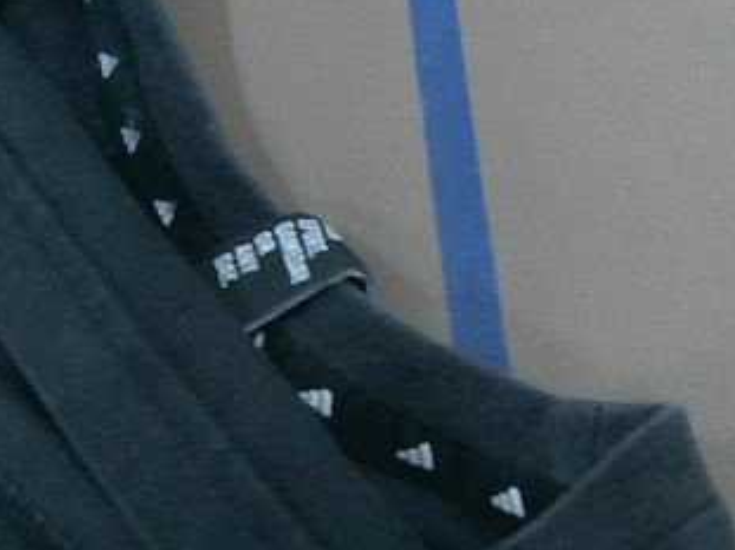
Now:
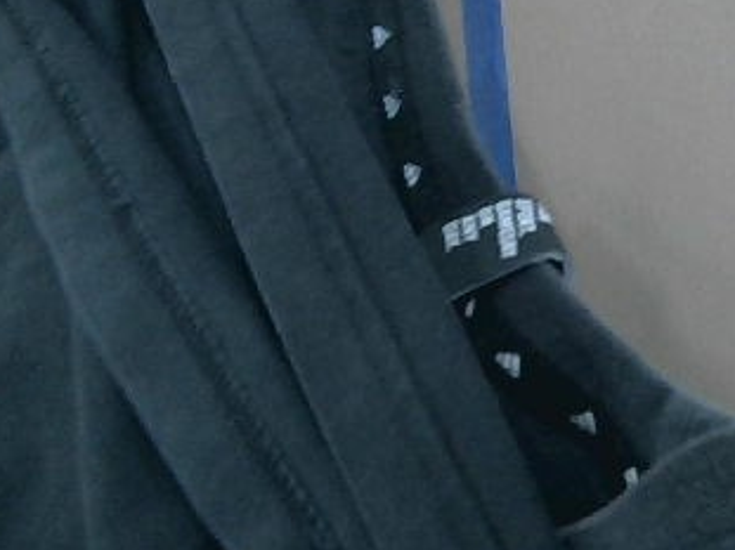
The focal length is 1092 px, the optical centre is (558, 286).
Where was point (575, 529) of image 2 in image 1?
moved
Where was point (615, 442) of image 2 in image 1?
moved
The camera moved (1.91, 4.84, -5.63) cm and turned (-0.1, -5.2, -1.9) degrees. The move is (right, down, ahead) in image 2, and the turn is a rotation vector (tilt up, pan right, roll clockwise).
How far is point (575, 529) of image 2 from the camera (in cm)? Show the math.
Match in image 1: it moved, so can't triangulate
Estimated depth ≈ 18.4 cm
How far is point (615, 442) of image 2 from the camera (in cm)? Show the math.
Match in image 1: it moved, so can't triangulate
Estimated depth ≈ 19.7 cm
